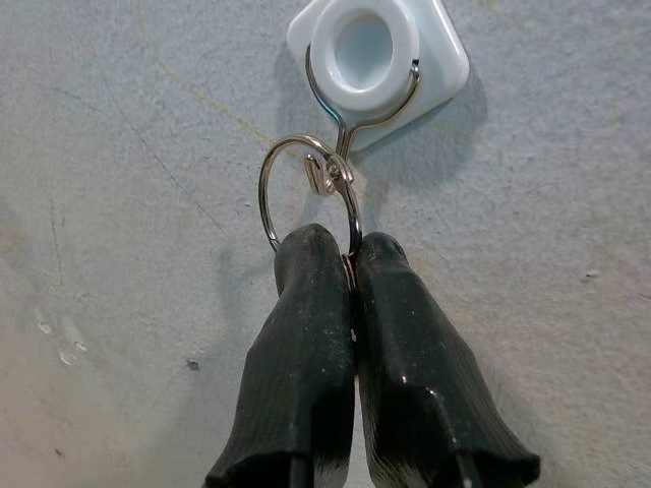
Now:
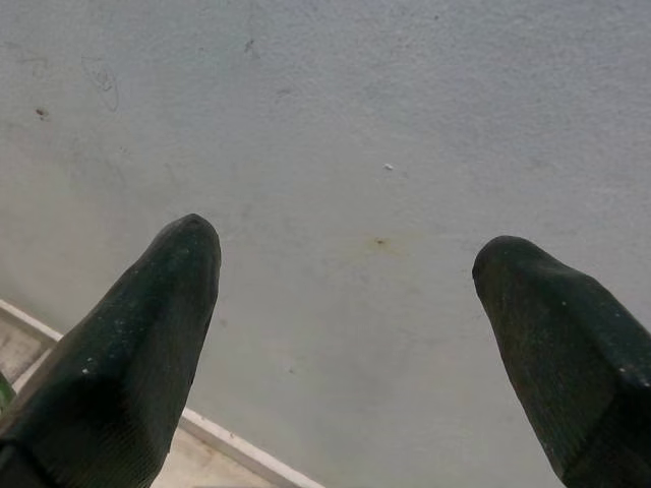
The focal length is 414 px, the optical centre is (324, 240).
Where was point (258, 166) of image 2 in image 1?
out of view
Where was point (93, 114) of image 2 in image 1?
out of view
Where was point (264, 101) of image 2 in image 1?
out of view
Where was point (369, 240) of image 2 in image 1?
out of view
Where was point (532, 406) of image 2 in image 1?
on the gripper
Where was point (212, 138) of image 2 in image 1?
out of view
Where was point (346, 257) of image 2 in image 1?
out of view
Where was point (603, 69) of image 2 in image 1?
out of view
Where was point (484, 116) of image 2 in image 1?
out of view
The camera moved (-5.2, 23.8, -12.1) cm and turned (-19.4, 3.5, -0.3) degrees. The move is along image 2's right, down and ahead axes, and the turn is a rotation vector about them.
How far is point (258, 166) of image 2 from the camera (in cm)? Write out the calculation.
Same point in image 1: out of view, so can't triangulate
Depth by eye ≈ 44.1 cm
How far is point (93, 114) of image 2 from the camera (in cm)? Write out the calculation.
Same point in image 1: out of view, so can't triangulate
Depth by eye ≈ 53.2 cm
